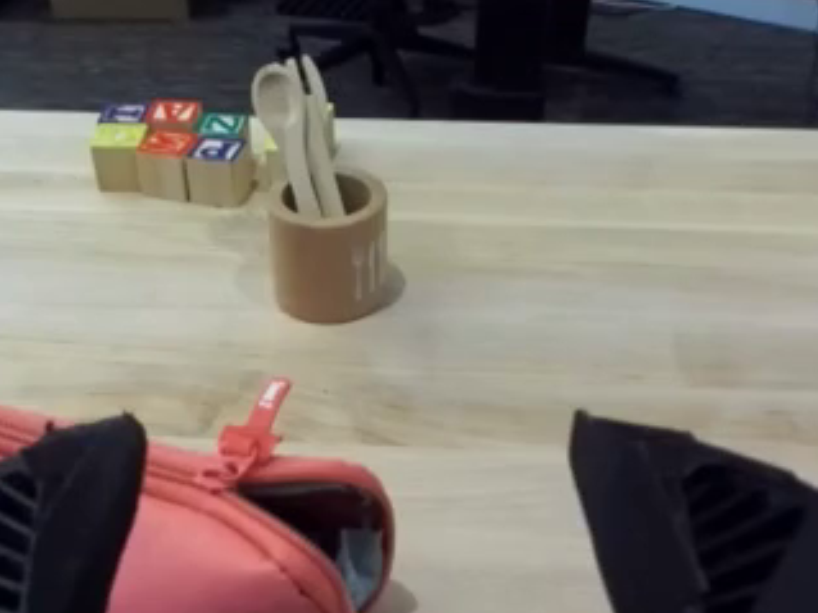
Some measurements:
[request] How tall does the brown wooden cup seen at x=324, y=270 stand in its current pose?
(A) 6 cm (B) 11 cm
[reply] A
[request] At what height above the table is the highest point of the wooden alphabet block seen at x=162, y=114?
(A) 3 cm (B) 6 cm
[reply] A
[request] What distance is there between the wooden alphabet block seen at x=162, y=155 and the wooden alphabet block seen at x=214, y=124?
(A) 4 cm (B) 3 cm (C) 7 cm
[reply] A
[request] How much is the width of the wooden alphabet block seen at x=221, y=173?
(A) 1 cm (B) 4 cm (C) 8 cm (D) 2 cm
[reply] B
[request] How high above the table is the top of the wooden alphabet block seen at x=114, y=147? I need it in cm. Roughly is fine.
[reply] 3 cm
